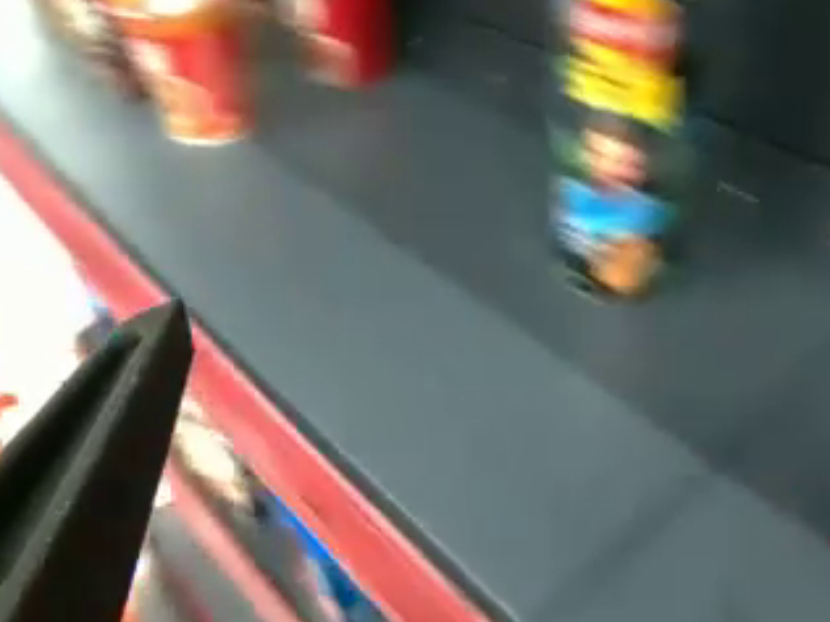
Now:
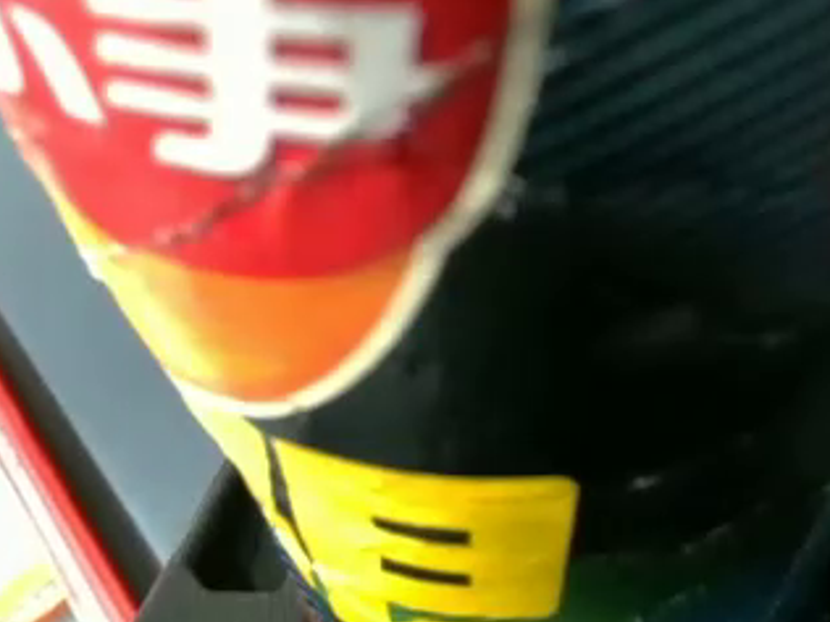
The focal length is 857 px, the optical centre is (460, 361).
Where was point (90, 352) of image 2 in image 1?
[236, 306]
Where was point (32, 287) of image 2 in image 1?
[201, 281]
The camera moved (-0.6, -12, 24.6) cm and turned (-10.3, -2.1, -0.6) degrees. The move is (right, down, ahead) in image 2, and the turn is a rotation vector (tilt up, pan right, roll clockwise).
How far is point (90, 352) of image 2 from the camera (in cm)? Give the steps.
Match in image 1: (236, 306)
Lens distortion: small
Corrected for the turn = (236, 306) rotated by (10.3, 2.1, 0.6) degrees = (265, 147)
Parallax in y = 147 - 352 = -205 px
Pixels from centre = 147 - 361 = -214 px
Depth = (focal length · move down - pixels from centre · move ahead) / parallax = (857 · (-12) - (-214) · 24.6) / (-205) = (-10284 - (-5264.4)) / (-205) = -5019.6 / (-205) = 24.5 cm
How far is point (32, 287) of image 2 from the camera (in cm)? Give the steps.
Match in image 1: (201, 281)
Lens distortion: small
Corrected for the turn = (201, 281) rotated by (10.3, 2.1, 0.6) degrees = (229, 120)
Parallax in x = 229 - 32 = 197 px
Pixels from centre = 229 - 460 = -231 px
Depth = (focal length · move right - pixels from centre · move ahead) / parallax = (857 · (-0.6) - (-231) · 24.6) / 197 = (-514.2 - (-5682.6)) / 197 = 5168.4 / 197 = 26.2 cm
